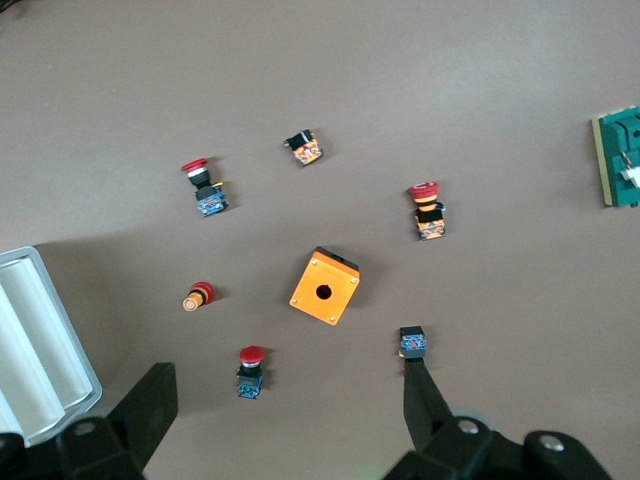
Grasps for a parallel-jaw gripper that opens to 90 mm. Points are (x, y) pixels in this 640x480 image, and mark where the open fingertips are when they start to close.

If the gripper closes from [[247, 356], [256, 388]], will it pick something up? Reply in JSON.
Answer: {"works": false, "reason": "too_narrow"}

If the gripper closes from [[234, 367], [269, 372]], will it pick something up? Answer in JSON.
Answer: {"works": true}

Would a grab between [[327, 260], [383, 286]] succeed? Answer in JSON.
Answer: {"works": false, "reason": "finger_hits_object"}

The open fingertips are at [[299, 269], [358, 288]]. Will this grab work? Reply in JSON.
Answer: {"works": true}

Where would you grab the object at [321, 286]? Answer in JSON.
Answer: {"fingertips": [[297, 270], [354, 297]]}

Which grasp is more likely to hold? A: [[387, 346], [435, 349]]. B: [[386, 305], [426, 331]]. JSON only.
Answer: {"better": "A", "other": "slips"}

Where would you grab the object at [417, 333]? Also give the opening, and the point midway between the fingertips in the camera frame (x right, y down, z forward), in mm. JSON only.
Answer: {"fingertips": [[393, 339], [430, 340]], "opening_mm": 56, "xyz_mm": [137, 147, 597]}

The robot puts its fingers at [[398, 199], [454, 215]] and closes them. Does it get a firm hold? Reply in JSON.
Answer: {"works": true}

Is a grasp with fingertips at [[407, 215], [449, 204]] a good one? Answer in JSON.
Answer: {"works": true}

